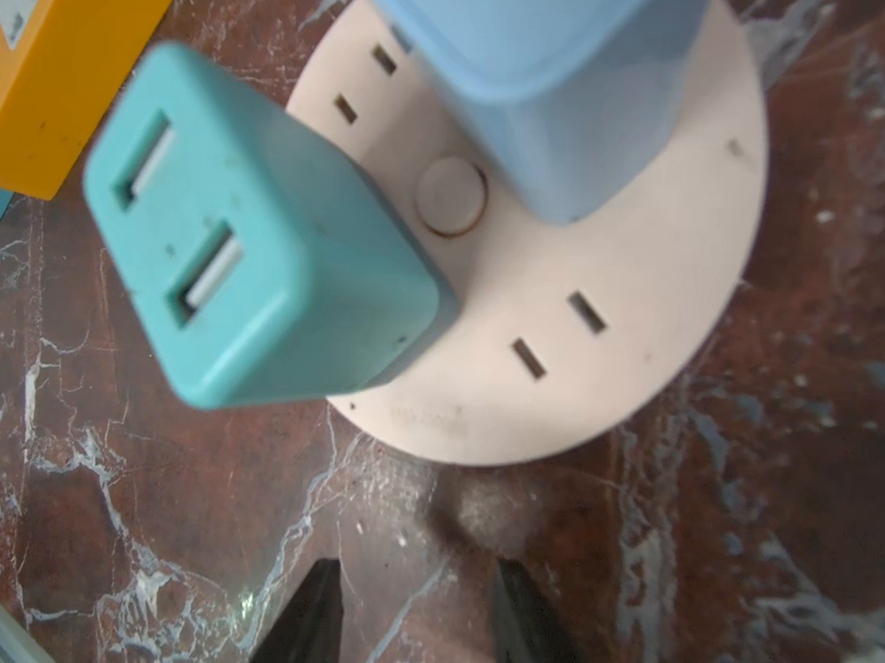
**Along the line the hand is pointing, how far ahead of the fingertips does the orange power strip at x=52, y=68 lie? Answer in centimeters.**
12.4 cm more.

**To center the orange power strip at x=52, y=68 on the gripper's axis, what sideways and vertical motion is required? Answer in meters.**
The gripper should go 0.143 m to the left and 0.106 m up.

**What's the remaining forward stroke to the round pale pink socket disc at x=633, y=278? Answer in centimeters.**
I'd say 0.8 cm.

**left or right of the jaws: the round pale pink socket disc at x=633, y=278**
Hmm, right.

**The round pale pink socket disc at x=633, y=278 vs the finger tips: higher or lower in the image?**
In the image, the round pale pink socket disc at x=633, y=278 appears higher than the finger tips.

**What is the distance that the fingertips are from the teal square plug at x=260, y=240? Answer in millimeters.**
81 mm from the fingertips.

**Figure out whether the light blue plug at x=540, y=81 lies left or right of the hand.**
For the light blue plug at x=540, y=81, it's right.

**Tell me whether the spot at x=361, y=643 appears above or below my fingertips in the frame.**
The spot at x=361, y=643 appears below the fingertips in the frame.

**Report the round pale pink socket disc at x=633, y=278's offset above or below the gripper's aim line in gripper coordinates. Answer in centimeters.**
Shift 6.5 cm up.

